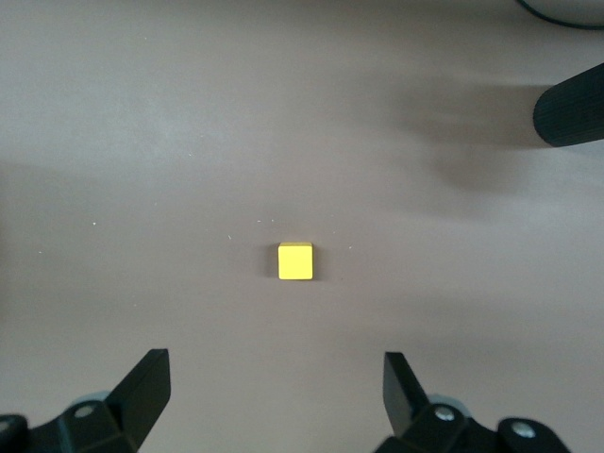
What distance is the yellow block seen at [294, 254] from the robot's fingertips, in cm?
37.7 centimetres.
